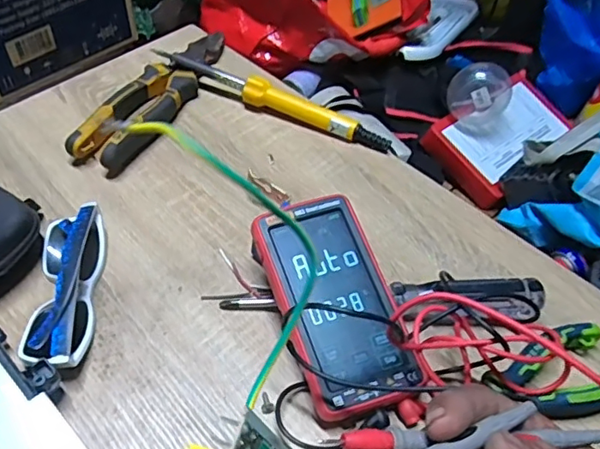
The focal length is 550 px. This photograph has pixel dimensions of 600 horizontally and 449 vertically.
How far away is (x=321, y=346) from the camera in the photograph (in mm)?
359

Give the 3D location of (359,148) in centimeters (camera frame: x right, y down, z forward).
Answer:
(5.3, -6.9, 53.4)

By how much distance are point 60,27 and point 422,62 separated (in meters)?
0.62

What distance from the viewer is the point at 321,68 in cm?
107.8

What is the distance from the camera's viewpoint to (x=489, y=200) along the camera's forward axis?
948 millimetres

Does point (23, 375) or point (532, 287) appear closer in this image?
point (23, 375)

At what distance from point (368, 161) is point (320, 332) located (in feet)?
0.69

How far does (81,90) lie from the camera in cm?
57.3

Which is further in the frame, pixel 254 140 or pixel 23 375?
pixel 254 140

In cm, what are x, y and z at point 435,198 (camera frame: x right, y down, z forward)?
(11.5, -2.1, 50.0)

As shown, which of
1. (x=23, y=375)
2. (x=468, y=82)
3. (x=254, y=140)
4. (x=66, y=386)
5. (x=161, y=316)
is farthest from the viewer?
(x=468, y=82)

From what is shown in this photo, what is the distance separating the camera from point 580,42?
0.99 meters

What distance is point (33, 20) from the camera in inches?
31.43

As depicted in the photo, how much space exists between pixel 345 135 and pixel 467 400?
327mm

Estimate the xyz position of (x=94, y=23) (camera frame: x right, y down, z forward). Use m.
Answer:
(-0.331, -0.322, 0.878)

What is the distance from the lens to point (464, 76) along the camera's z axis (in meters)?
0.96

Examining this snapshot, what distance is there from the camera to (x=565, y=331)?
15.54 inches

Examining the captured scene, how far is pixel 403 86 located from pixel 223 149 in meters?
0.61

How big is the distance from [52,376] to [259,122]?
32.2 cm

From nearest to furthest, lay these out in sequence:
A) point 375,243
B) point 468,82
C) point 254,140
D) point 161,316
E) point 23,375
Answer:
point 23,375 → point 161,316 → point 375,243 → point 254,140 → point 468,82

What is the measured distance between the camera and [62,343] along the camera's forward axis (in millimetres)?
349

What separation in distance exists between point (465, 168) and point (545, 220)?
0.15m

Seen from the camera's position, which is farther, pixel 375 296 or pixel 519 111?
pixel 519 111
